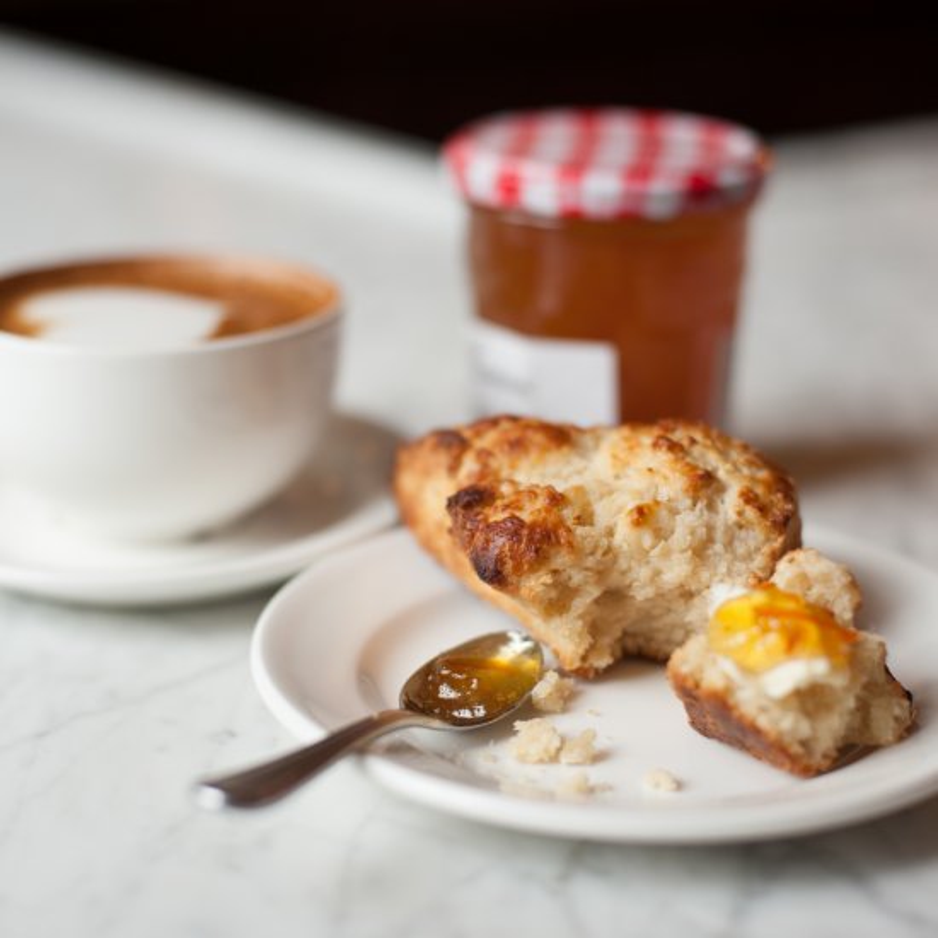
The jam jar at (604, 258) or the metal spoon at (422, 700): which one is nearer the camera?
That's the metal spoon.
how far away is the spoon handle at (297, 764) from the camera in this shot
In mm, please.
Around 381 millimetres.
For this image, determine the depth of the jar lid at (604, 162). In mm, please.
556 millimetres, roughly.
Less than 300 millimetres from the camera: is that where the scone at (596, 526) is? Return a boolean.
false
